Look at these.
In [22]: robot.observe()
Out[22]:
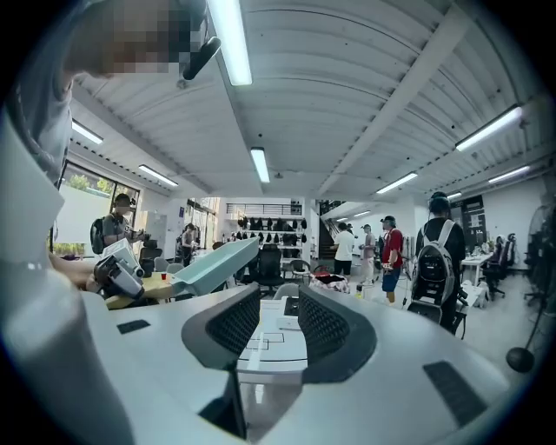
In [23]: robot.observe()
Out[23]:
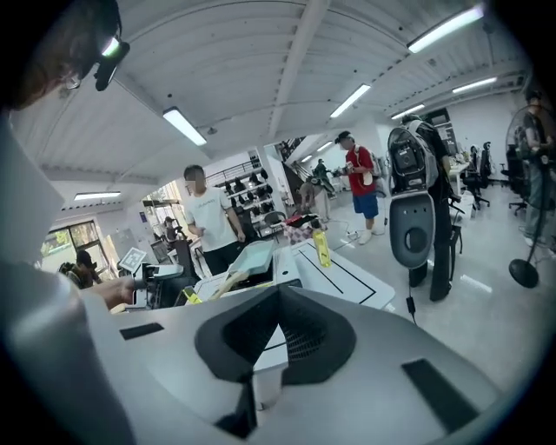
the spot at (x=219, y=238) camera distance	4.4ft
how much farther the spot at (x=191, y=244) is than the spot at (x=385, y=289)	7.1ft
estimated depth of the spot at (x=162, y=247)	13.8ft
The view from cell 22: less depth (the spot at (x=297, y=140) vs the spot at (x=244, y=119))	the spot at (x=244, y=119)
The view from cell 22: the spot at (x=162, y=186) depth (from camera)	12.4ft
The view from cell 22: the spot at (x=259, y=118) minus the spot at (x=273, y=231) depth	-6.8ft
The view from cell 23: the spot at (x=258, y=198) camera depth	11.3ft
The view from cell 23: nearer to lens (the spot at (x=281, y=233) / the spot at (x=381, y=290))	the spot at (x=381, y=290)
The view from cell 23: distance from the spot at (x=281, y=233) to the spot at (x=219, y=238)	7.8ft
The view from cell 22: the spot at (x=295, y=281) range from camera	11.4ft
